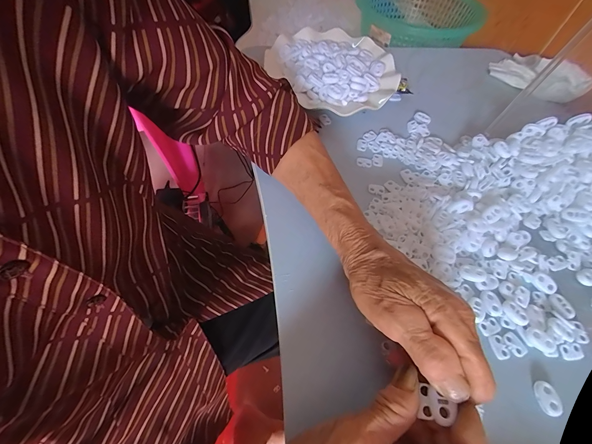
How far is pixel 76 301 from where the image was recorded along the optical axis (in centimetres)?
21.3

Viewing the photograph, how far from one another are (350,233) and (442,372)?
0.104 metres

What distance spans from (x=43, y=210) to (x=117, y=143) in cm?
6.8

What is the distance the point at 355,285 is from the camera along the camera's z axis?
194 mm

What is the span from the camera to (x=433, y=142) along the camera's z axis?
1.138 feet

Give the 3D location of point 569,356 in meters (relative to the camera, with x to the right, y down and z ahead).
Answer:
(0.224, 0.110, 0.228)

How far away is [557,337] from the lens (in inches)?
9.03

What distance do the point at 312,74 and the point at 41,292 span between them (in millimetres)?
363

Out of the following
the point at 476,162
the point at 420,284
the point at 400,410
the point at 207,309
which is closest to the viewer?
the point at 400,410

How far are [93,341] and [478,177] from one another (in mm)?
413

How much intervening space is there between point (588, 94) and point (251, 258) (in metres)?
0.531

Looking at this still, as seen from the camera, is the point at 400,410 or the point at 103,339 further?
the point at 103,339

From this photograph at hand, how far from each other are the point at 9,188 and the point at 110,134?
0.235ft

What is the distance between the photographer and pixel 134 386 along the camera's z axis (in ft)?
0.997

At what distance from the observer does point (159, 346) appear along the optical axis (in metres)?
0.324

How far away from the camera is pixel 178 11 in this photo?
7.82 inches

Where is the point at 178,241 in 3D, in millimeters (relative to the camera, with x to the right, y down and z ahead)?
(-156, 26, 371)

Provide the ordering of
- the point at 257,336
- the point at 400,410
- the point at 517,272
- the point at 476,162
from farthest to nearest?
1. the point at 257,336
2. the point at 476,162
3. the point at 517,272
4. the point at 400,410

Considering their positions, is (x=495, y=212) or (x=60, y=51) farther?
(x=495, y=212)

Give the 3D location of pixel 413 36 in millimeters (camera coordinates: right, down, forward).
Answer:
(208, -327, 490)

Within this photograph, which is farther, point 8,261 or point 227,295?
point 227,295

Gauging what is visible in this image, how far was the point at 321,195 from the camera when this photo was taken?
9.49 inches

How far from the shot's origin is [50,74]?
155mm
